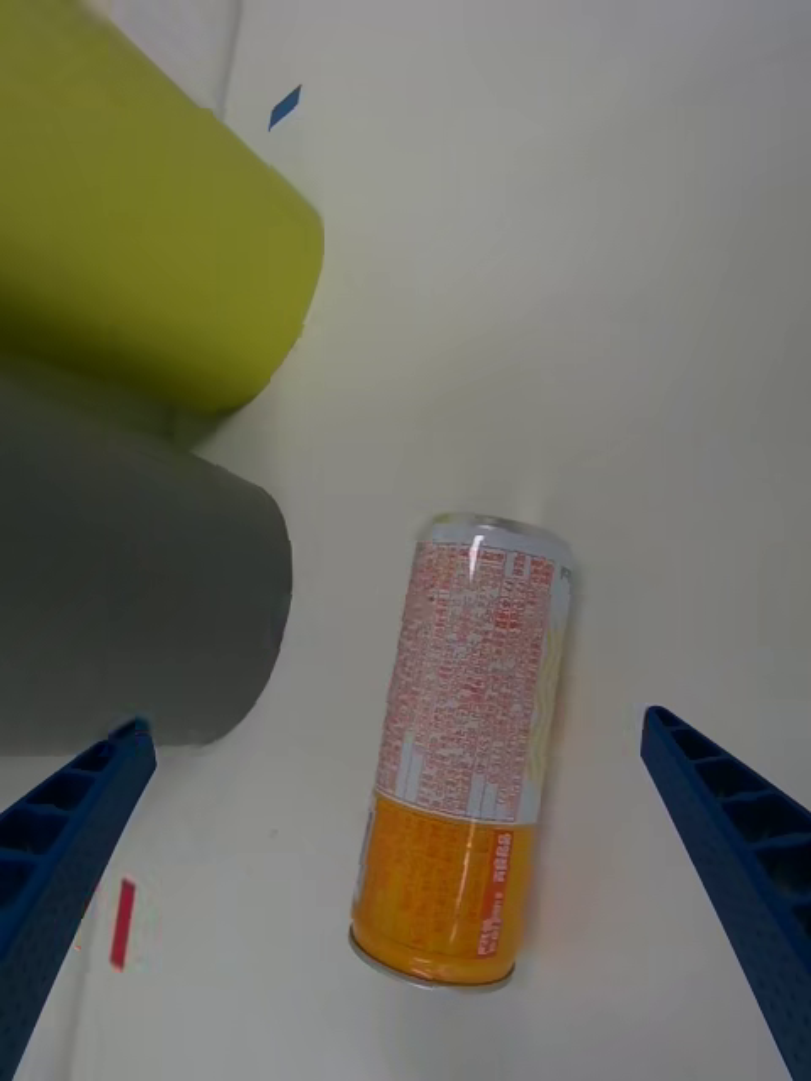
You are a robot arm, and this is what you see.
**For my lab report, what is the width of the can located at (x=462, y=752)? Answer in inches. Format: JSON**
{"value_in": 2.0}

